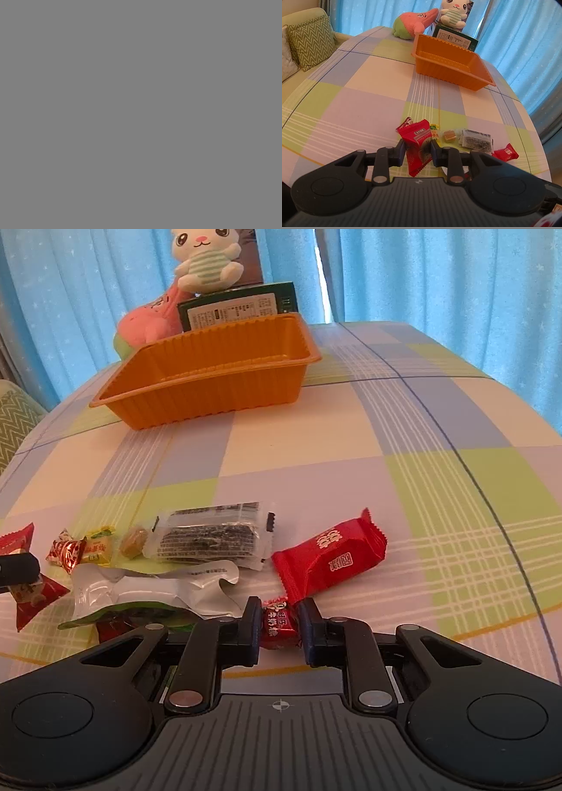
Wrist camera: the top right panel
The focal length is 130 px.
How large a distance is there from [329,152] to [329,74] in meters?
0.208

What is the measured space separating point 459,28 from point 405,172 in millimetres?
569

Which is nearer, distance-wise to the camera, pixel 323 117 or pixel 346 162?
pixel 346 162

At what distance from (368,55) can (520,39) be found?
3.113 feet

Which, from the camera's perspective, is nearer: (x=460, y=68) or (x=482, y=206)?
(x=482, y=206)

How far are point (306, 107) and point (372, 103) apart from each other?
145 mm

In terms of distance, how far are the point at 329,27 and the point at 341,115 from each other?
3.472 ft

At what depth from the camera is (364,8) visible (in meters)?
0.785

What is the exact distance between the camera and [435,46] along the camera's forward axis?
0.457 meters

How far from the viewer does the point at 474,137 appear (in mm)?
234

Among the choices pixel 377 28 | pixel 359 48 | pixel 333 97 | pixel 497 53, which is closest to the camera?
pixel 333 97

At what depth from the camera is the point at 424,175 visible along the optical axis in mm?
183

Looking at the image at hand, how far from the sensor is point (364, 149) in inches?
7.23

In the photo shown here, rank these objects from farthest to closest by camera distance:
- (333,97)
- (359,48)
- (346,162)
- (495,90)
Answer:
(495,90)
(359,48)
(333,97)
(346,162)

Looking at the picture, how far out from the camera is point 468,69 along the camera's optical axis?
484 mm

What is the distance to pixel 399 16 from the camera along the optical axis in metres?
0.499

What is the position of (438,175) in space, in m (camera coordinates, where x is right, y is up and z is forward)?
(0.031, -0.104, 0.188)

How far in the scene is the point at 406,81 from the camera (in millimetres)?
329

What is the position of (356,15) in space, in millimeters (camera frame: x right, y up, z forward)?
(-554, 849, 837)

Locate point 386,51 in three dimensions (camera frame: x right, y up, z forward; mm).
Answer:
(-112, 207, 415)

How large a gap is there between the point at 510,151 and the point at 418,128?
0.225 meters

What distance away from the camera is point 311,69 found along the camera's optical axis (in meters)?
0.700

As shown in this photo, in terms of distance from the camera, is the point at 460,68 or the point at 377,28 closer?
the point at 460,68
